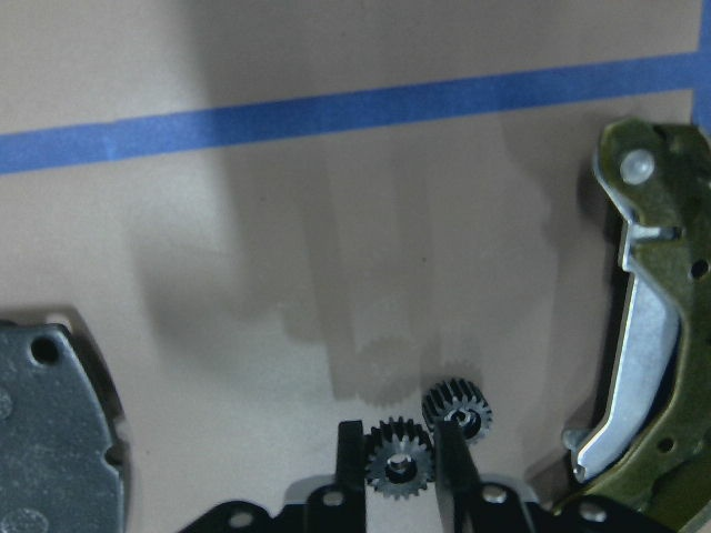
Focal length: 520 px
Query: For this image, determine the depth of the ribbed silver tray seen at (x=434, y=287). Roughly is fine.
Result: I can't spot any ribbed silver tray.
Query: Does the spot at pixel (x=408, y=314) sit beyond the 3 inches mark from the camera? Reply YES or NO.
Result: YES.
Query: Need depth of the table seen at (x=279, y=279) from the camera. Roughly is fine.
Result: The camera is 6 inches from the table seen at (x=279, y=279).
